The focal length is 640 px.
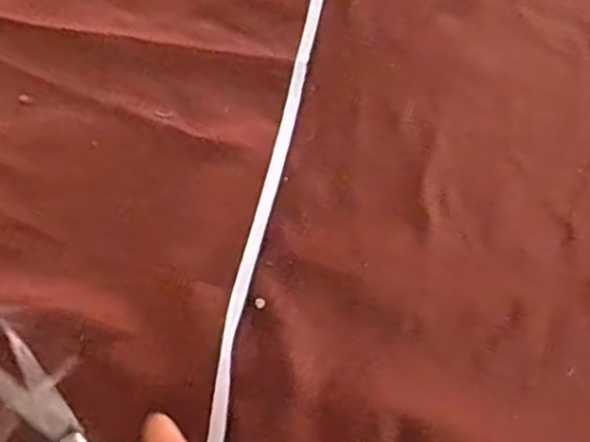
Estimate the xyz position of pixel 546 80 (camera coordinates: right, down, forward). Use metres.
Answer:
(0.185, -0.102, 0.453)

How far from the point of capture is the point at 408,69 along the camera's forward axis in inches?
18.37

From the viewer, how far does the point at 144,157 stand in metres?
0.455

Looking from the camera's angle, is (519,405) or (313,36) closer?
(519,405)

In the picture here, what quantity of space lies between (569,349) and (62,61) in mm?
404

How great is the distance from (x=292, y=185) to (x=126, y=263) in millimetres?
118

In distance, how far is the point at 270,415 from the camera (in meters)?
0.373

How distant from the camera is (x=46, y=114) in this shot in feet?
1.565

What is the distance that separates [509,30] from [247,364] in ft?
1.015

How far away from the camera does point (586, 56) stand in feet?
1.495

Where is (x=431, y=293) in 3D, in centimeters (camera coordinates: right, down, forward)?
(8.8, 4.7, 40.0)

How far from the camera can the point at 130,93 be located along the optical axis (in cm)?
47.7

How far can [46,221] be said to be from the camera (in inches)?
17.30

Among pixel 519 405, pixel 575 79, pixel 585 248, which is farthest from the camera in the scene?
pixel 575 79

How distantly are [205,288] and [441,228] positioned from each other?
0.158 meters

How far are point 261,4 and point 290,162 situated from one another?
5.54 inches

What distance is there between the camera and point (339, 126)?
17.76 inches

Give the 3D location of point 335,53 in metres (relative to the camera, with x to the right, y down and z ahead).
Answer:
(0.032, -0.123, 0.474)

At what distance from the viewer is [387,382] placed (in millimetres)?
376

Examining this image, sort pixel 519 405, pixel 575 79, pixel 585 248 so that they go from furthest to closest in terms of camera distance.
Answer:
pixel 575 79, pixel 585 248, pixel 519 405

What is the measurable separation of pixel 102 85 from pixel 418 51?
0.230 metres

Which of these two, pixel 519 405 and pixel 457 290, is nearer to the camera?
pixel 519 405
